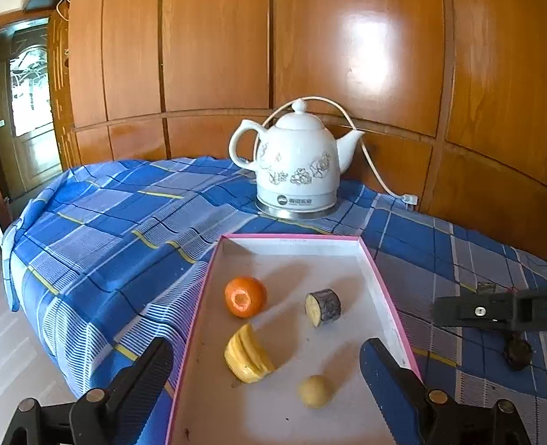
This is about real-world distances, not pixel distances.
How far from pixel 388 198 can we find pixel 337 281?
1.090ft

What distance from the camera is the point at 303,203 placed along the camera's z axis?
0.44m

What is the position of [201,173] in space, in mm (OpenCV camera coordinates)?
(-185, -131, 674)

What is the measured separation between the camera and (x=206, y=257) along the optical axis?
340 mm

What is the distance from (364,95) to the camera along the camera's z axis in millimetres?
500

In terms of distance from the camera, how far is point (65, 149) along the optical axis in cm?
187.3

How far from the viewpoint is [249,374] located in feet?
0.60

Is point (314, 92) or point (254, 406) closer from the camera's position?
point (254, 406)

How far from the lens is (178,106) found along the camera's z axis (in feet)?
2.38

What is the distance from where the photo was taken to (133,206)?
0.52m

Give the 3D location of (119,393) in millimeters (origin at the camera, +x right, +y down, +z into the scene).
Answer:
(-50, 53, 62)

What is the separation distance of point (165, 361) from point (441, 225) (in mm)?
543

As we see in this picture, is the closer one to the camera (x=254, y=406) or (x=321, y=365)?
(x=254, y=406)

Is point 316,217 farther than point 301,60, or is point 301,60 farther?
point 301,60

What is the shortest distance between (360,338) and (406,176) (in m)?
0.42

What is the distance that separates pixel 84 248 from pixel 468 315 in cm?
50.8

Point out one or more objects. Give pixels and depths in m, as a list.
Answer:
- small yellow fruit [315,390]: 0.168 m
- pink tray [385,292]: 0.253 m

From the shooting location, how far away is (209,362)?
20.6cm
